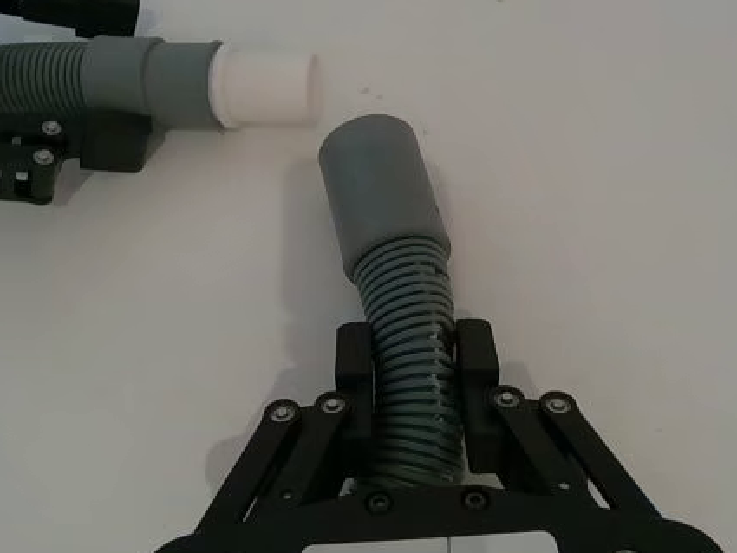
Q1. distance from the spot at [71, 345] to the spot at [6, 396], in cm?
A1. 1.8 centimetres

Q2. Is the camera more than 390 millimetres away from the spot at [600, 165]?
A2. No

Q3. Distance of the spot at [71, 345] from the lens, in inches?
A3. 6.5 inches

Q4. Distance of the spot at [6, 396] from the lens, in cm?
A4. 16.1 centimetres

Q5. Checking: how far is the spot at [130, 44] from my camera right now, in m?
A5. 0.169 metres

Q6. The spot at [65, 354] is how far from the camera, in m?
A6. 0.164 metres

